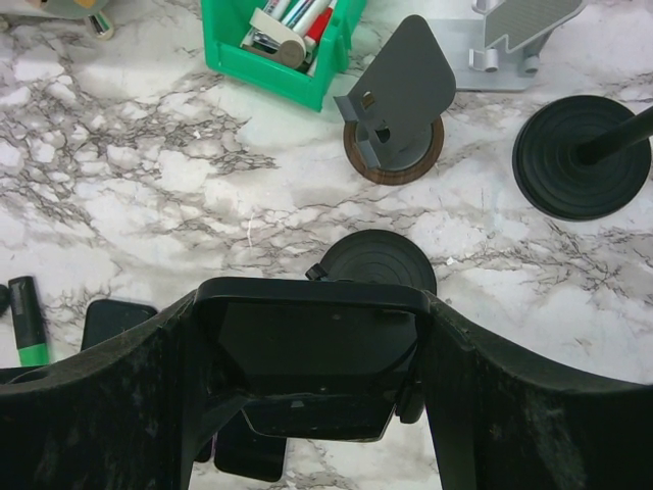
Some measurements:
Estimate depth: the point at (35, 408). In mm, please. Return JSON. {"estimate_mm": 56}
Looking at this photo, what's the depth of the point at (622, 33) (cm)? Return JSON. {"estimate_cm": 36.1}
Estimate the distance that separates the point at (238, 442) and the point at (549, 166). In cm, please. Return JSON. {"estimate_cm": 38.3}
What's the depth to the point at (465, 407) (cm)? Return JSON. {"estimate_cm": 8.9}
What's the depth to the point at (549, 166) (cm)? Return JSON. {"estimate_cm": 34.9}
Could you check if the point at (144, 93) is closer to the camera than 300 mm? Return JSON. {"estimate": false}
